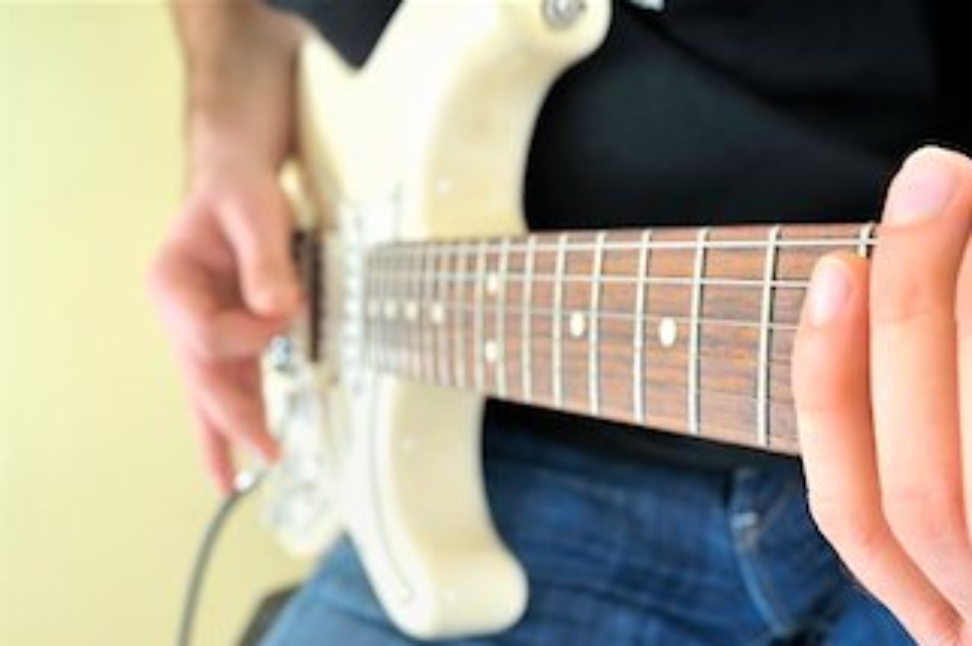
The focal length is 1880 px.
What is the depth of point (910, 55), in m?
0.603
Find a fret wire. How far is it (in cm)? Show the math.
Position in the image: (765, 339)
Edges: (762, 445), (771, 227)
Span in the image = sqrt((771 - 762)**2 + (445 - 227)**2) = 218 px
Real span ~ 4.8 cm
Depth = focal length * real span / span in the image = 1880 * 4.8 / 218 = 41.4 cm
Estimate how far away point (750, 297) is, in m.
0.411
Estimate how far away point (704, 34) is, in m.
0.599
